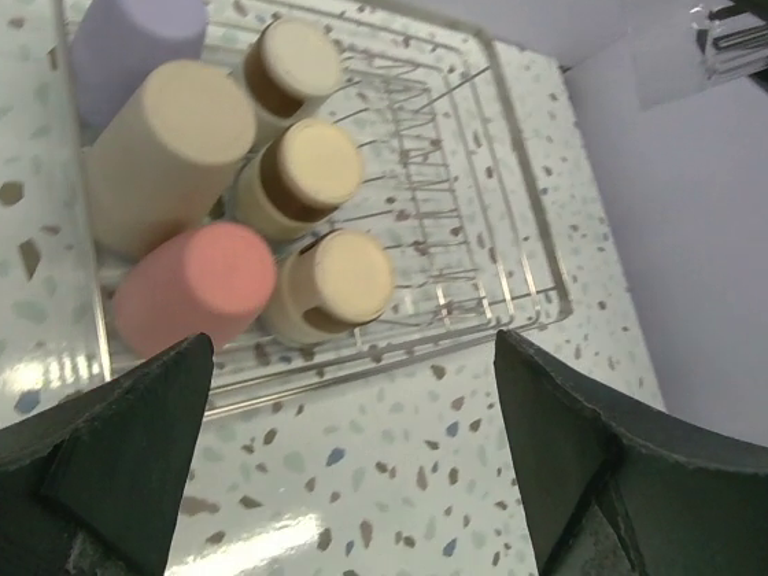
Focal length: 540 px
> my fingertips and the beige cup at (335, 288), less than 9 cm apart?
no
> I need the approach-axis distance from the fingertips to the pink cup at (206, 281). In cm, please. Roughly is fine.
9 cm
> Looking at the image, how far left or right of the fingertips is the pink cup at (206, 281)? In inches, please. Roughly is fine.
3 in to the left
